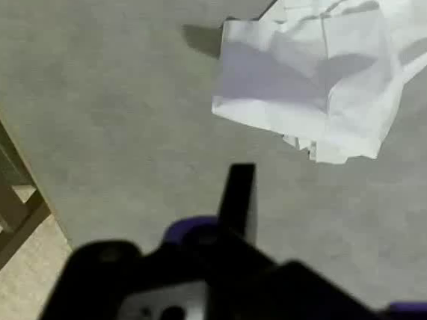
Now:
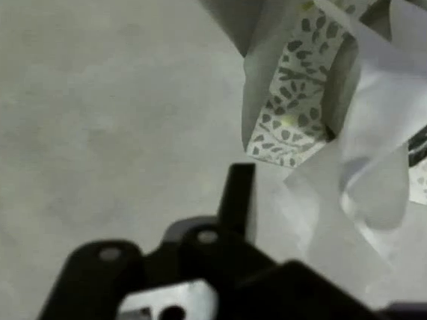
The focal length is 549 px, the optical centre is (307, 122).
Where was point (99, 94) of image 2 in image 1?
[411, 193]
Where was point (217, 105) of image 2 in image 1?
out of view
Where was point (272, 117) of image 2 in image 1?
out of view
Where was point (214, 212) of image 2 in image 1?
out of view
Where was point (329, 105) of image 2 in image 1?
out of view
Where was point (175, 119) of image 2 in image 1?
out of view
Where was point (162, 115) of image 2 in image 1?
out of view
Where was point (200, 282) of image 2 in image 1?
on the gripper
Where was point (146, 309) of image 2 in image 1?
on the gripper
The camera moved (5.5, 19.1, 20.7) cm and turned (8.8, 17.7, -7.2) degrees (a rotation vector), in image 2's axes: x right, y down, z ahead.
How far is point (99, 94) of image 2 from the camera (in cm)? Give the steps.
Same point in image 1: (411, 193)
Lens distortion: small
Corrected for the turn = (411, 193) rotated by (-8.8, -17.7, 7.2) degrees = (225, 283)
Parallax in y = 283 - 94 = 189 px
Pixels from centre = 283 - 122 = 161 px
Depth = (focal length · move down - pixels from centre · move ahead) / parallax = (549 · 19.1 - 161 · 20.7) / 189 = (10485.9 - 3332.7) / 189 = 7153.2 / 189 = 37.8 cm
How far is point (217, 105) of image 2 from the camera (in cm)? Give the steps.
Same point in image 1: out of view, so can't triangulate
Depth ≈ 38.6 cm
